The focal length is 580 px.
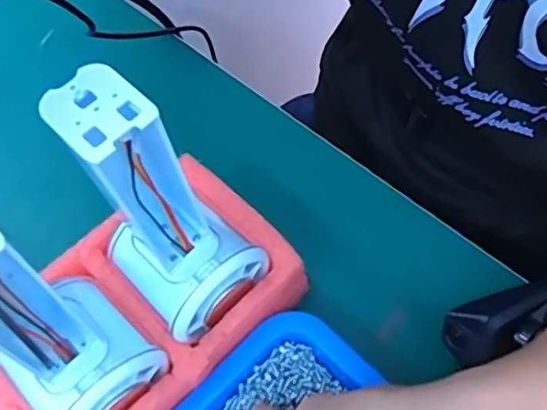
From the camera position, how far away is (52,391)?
9.25 inches

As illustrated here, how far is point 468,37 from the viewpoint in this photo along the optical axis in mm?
286

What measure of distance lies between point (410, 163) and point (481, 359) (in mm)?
184

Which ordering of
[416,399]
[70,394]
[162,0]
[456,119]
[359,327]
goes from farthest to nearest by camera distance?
1. [162,0]
2. [456,119]
3. [359,327]
4. [70,394]
5. [416,399]

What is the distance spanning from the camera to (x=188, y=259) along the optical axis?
0.254 meters

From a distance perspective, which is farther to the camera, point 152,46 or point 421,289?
point 152,46

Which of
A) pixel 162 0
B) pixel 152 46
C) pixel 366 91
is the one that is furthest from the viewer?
pixel 162 0

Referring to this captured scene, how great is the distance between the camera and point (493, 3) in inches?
10.69

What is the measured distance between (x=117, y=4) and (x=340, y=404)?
11.55 inches

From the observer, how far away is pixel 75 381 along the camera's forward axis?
0.234 metres

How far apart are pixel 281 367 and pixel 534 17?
204 mm

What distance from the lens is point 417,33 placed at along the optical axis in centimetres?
29.4

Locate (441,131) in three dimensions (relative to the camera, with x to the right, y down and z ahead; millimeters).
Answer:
(110, -48, 368)

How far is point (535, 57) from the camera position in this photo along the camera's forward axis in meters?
0.277

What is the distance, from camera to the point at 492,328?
0.234 m

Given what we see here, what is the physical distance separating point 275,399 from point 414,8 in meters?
0.202

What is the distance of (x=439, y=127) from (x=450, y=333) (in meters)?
0.159

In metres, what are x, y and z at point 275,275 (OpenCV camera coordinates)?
(0.002, 0.034, 0.275)

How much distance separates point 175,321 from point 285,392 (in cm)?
6.6

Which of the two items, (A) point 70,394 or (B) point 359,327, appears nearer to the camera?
(A) point 70,394

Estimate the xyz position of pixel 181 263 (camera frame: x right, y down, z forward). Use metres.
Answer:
(-0.039, 0.025, 0.253)

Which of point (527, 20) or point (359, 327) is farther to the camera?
point (359, 327)

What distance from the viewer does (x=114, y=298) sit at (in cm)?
27.9
